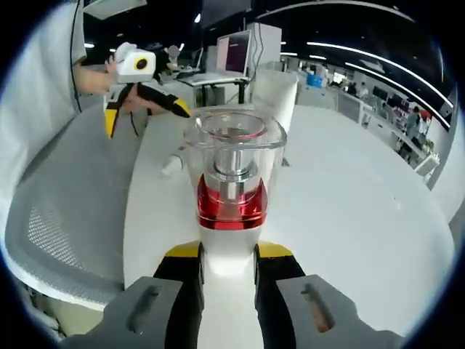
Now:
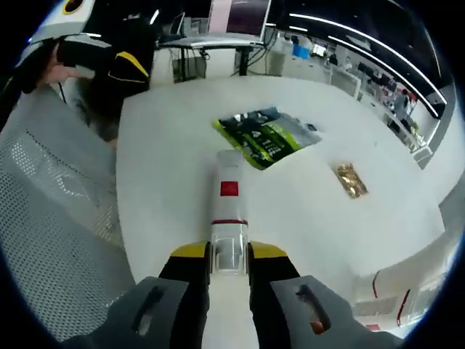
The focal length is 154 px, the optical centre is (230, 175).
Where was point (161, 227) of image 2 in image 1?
[152, 162]
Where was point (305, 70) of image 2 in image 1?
[317, 99]
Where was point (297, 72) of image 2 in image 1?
[310, 101]
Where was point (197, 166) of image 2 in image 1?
[176, 145]
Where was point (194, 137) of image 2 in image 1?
[181, 135]
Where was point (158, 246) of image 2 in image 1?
[147, 168]
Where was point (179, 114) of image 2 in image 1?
[179, 126]
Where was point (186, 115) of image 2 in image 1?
[182, 126]
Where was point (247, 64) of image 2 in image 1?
[244, 94]
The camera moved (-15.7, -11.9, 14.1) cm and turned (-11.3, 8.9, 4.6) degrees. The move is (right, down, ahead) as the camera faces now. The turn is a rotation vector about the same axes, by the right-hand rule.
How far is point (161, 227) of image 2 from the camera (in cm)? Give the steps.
Same point in image 1: (152, 162)
Lens distortion: too large to triangulate
Depth ≈ 13.0 cm
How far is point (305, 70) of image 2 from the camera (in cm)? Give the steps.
Same point in image 1: (317, 99)
Lens distortion: too large to triangulate
Depth ≈ 189.4 cm
